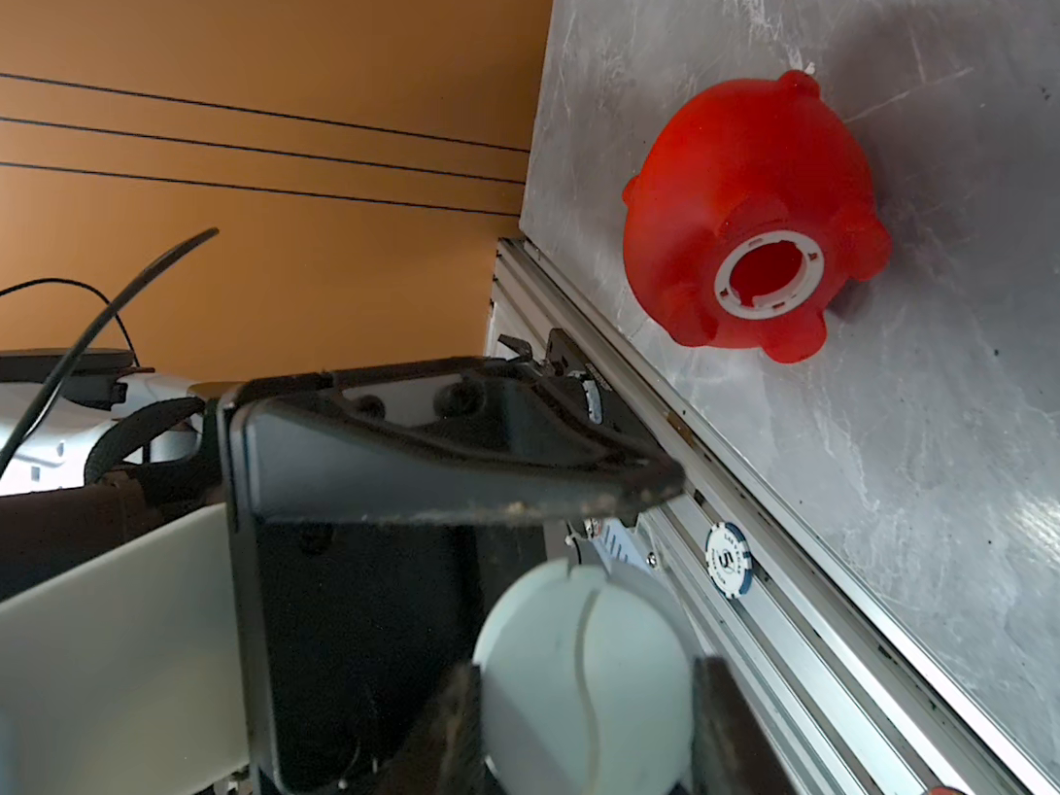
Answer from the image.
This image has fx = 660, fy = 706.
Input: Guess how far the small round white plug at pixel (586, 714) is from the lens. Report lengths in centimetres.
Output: 9.3 centimetres
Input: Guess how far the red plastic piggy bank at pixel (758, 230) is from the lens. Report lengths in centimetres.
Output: 25.0 centimetres
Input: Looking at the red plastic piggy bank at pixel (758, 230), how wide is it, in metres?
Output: 0.099 metres
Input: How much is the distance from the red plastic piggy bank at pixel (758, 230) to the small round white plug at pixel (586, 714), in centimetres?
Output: 19.0 centimetres
